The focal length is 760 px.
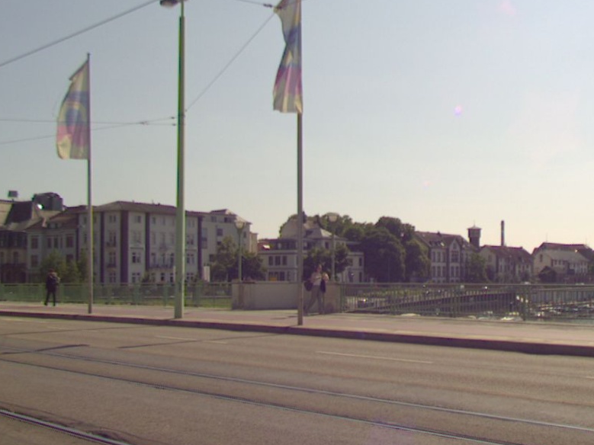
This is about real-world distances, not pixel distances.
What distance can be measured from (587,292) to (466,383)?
1099 cm

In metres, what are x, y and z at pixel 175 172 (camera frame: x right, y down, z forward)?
(-3.98, -1.62, 26.30)

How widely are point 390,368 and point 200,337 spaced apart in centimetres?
923

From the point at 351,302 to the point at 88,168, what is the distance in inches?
465

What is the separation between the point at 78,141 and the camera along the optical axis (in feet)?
100

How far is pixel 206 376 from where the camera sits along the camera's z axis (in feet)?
35.8

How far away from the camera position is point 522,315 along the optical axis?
70.1ft

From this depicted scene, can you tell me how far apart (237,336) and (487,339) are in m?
7.46

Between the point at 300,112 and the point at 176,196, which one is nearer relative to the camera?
the point at 300,112

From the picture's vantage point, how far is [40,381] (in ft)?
34.4

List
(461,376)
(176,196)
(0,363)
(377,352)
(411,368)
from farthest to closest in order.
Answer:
1. (176,196)
2. (377,352)
3. (0,363)
4. (411,368)
5. (461,376)

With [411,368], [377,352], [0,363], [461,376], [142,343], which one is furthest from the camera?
[142,343]

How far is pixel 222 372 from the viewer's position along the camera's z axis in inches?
441

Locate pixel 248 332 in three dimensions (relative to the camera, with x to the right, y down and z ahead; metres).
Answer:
(-1.34, 3.12, 22.30)

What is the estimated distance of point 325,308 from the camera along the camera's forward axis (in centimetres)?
2706

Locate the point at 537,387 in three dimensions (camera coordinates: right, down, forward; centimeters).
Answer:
(334, 222, 1015)

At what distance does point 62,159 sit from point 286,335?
13.8 meters

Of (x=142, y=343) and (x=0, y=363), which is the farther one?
(x=142, y=343)

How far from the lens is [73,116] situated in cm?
3063

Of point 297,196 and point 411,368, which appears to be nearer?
point 411,368

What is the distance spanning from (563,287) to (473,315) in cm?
319

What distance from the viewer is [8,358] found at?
13.9 metres

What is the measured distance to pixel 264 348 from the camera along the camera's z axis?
56.2 feet
